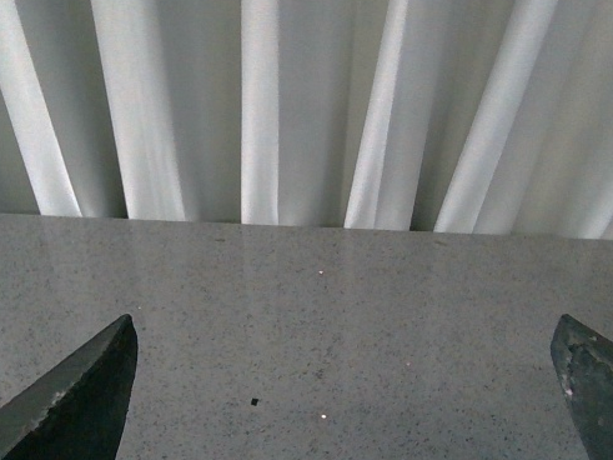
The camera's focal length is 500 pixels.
**How much distance separates the camera from the surface at (1, 425), in centimeters? Roughly is fine. Tell me briefly.**
That's 7 centimetres.

**How far is the surface at (325, 118) from the surface at (1, 425), in centimeters? Roughly is fine. Tell me briefly.**
About 54 centimetres.

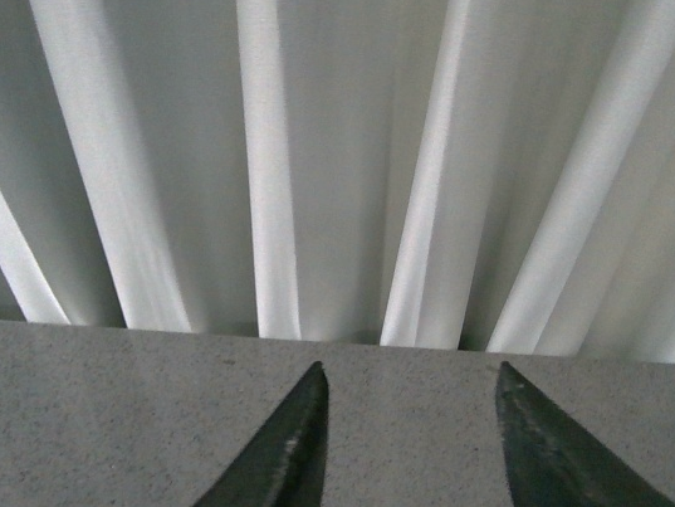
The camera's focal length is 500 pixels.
**How much distance separates the camera from the surface at (559, 410), in centimeters? Roughly is fine. Tell me briefly.**
That's 8 centimetres.

**How far is the surface at (559, 410) from the surface at (669, 208), in centimeters? Roughly is fine. Tell me briefly.**
About 45 centimetres.

